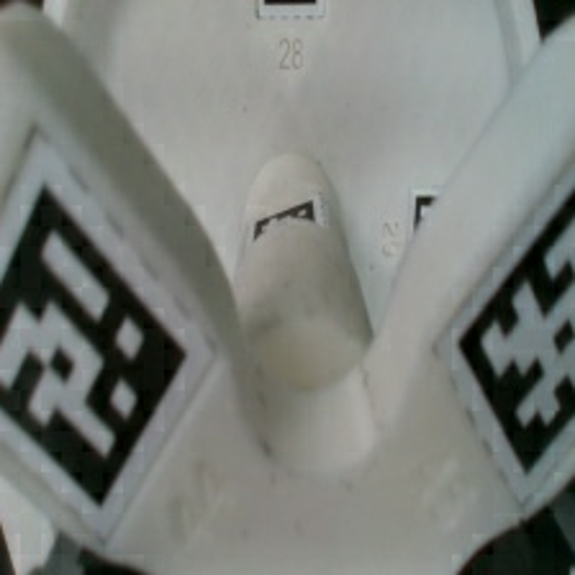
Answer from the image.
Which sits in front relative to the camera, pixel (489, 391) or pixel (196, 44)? pixel (489, 391)
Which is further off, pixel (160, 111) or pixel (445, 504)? pixel (160, 111)
